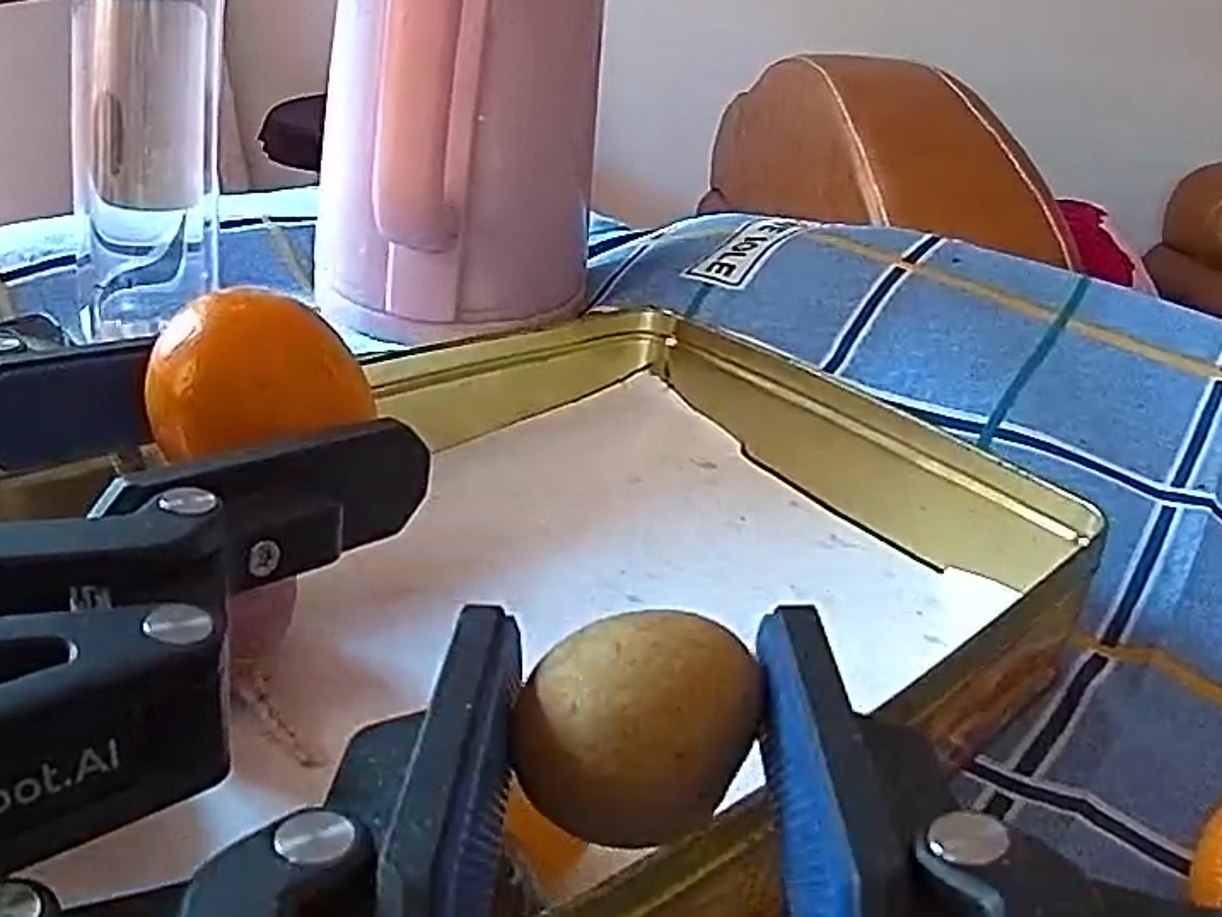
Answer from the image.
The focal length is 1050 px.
Question: What's the camera's distance to the small pale round fruit at column 639, row 721 (centimetres)? Digits only.
Answer: 10.2

Question: To pick up the small pale round fruit at column 639, row 721, how wide is it across (centimetres)? Digits only.
Answer: 2.4

